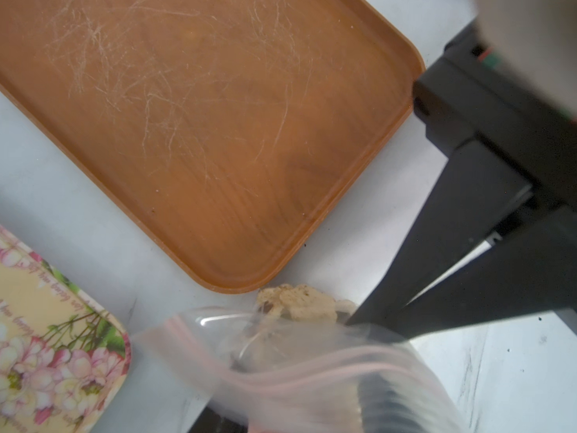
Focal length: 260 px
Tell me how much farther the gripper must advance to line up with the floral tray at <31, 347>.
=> around 0.037 meters
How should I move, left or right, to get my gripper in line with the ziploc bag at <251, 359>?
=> left
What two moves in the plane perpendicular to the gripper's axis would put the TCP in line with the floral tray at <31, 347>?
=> left: 0.148 meters; down: 0.032 meters
